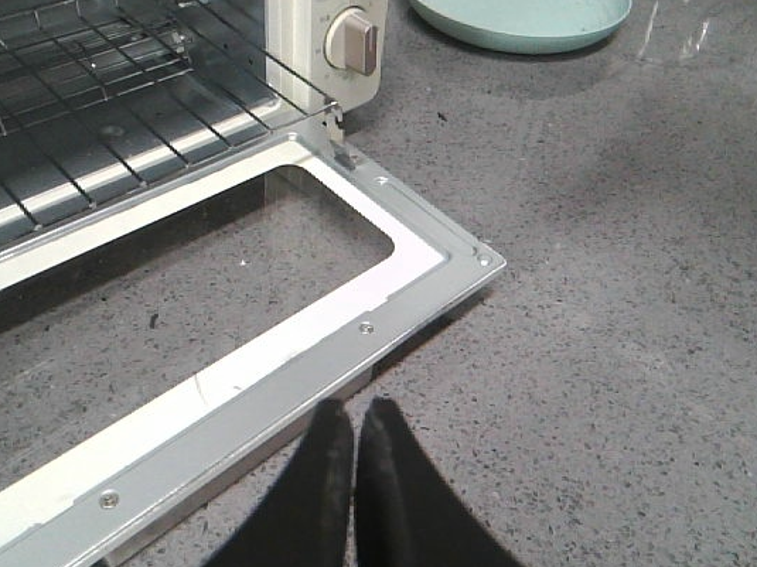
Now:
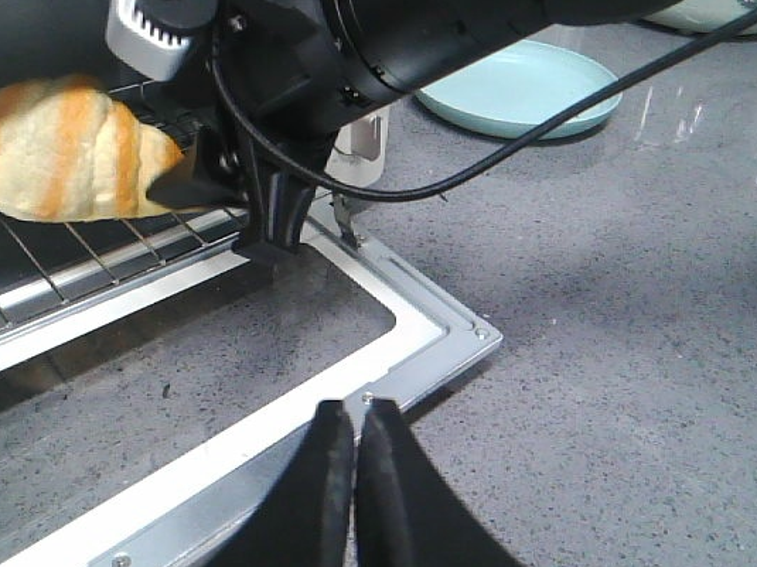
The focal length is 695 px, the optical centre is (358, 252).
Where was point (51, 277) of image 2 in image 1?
[24, 203]
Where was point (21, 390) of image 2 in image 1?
[0, 322]
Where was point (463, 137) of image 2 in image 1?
[462, 52]
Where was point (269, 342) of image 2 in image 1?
[261, 270]
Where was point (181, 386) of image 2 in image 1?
[169, 316]
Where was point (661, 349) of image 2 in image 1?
[668, 274]
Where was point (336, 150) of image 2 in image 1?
[328, 64]
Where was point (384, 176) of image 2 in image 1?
[379, 94]
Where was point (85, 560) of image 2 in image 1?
[71, 498]
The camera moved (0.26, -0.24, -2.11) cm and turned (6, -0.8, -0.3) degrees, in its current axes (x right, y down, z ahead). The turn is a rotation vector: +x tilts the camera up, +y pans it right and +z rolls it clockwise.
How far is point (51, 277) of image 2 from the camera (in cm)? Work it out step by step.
Match in image 1: (24, 203)
Lens distortion: small
Corrected for the turn = (24, 203) rotated by (-6, 0.8, 0.3) degrees = (37, 274)
Parallax in x = 37 − 51 = -14 px
Pixels from centre = 37 − 358 = -321 px
Depth = (focal length × move right − pixels from centre × move ahead) ÷ parallax = (695 × 0.26 − (-321) × (-2.11)) ÷ (-14) = (180.7 − 677.31) ÷ (-14) = -496.61 ÷ (-14) = 35.5 cm
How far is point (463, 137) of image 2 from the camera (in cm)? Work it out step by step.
Match in image 1: (462, 52)
Lens distortion: small
Corrected for the turn = (462, 52) rotated by (-6, 0.8, 0.3) degrees = (470, 129)
Parallax in y = 129 − 137 = -8 px, too small to triangulate
Depth by eye ≈ 59.7 cm
